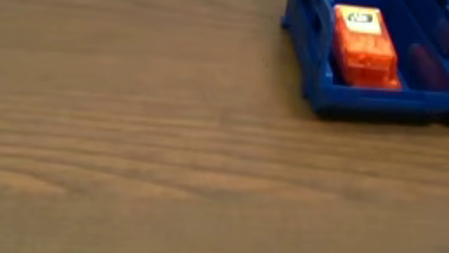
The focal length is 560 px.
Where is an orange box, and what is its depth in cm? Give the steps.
Position in the image: (364, 51)
Endpoints: (333, 47), (394, 47)
Apparent size = 394 − 333 = 61 px
Actual size ≈ 4.3 cm
Distance = focal length × actual size / apparent size = 560 × 4.3 / 61 = 39.5 cm
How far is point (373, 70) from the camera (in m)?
0.390
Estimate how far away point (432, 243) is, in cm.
31.1
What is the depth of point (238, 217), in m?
0.315
